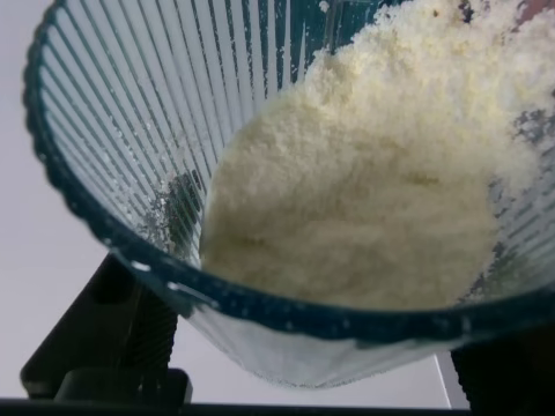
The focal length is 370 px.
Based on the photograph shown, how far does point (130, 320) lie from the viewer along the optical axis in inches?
2.96

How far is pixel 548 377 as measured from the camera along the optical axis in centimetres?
6.8

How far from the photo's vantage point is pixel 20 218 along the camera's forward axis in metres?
0.36

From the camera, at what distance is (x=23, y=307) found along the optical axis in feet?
1.19

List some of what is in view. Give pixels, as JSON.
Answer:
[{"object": "cup", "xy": [140, 116]}]

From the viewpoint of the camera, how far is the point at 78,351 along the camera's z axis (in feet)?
0.23
